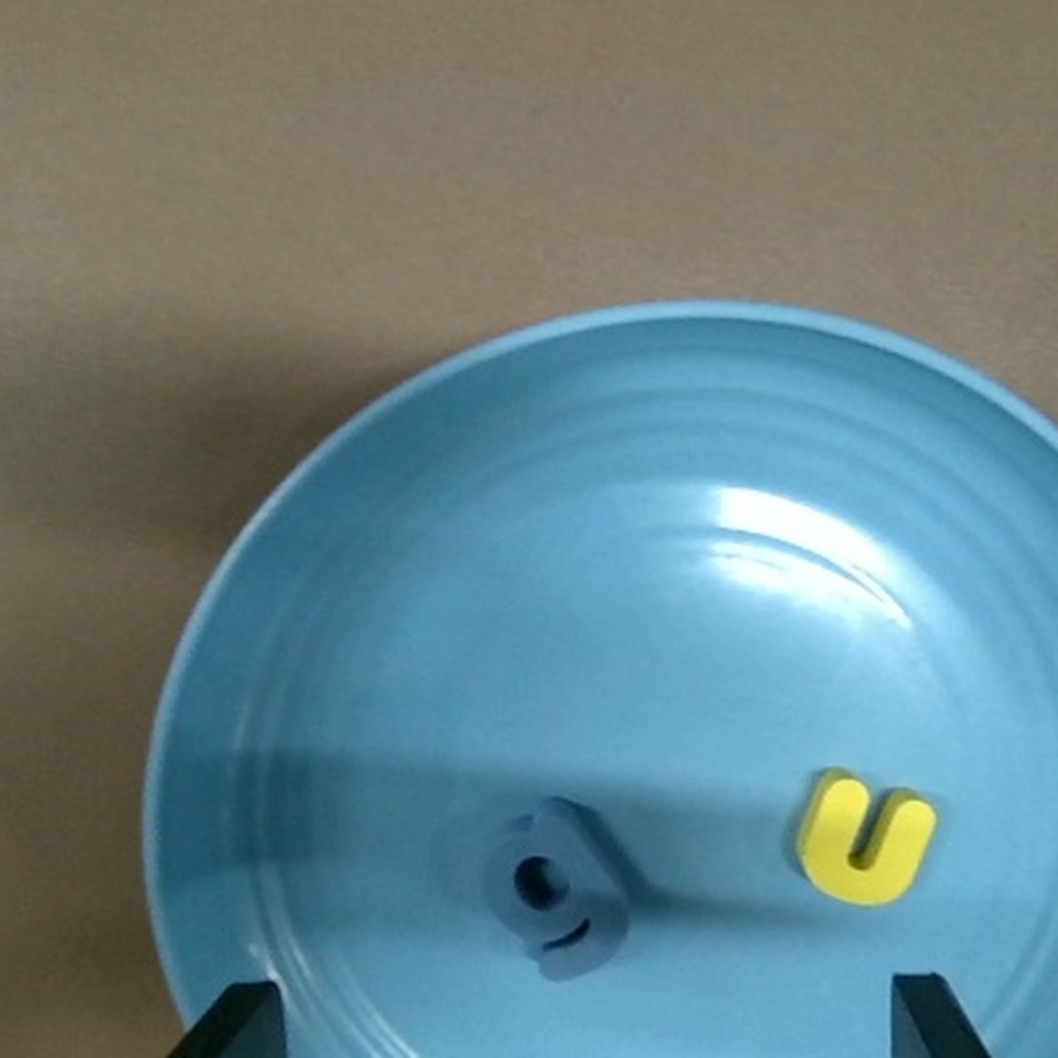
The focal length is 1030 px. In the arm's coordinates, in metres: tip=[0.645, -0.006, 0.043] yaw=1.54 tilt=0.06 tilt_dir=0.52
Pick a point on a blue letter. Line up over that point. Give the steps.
Blue letter: at (552, 889)
Where the gripper would land: (595, 894)
Gap right in the picture: about -0.009 m
Gap up in the picture: about 0.000 m
Picture right, in the arm's axes = (cos(yaw), sin(yaw)) = (cos(1.54), sin(1.54)) = (0.031, 1.000)
Picture up, in the arm's axes = (-sin(yaw), cos(yaw)) = (-1.000, 0.031)
Move = gap right * picture right + gap up * picture up = -0.009 * (0.031, 1.000) + 0.000 * (-1.000, 0.031) = (0.000, -0.009) m
Target = tip + move = (0.645, -0.006) + (0.000, -0.009) = (0.645, -0.015) m
Distance to move = sqrt(0.000^2 + (-0.009)^2) = 0.009 m
Already lined up (within 0.02 m)? 0.009 < 0.02, so yes
